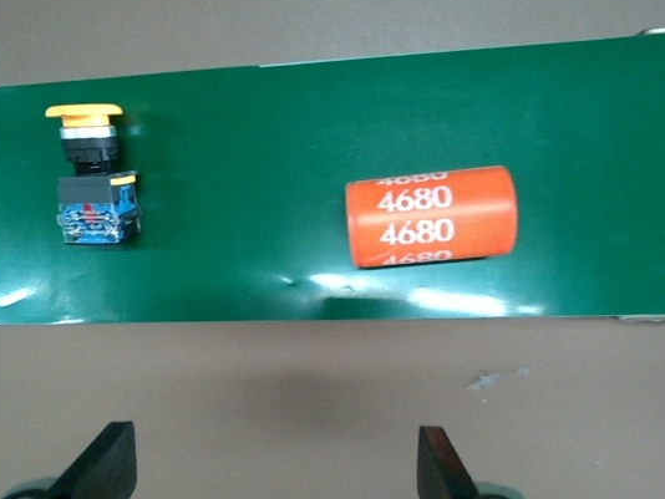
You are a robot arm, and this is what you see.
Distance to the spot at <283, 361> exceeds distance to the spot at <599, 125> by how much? Approx. 4.2 inches.
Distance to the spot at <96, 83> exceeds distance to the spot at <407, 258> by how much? Approx. 5.3 inches.
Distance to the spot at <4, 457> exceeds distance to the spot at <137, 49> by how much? Approx. 2.1 inches.
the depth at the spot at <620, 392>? Approx. 13.8 inches.
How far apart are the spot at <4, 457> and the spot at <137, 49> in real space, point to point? Approx. 14.3 inches.
